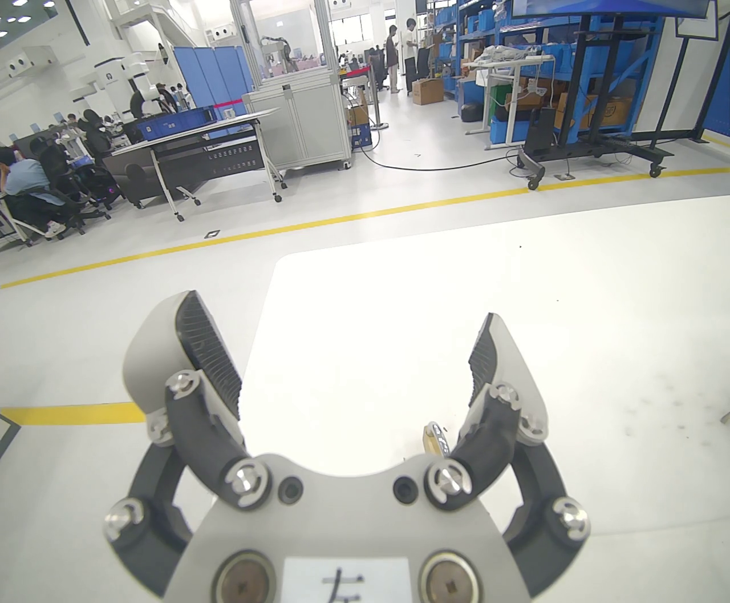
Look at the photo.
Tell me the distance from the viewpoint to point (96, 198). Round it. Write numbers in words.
Three hundred eighty-one centimetres.
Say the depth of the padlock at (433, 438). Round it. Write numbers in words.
Twenty-four centimetres.
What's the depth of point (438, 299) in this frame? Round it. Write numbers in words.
Thirty-nine centimetres.
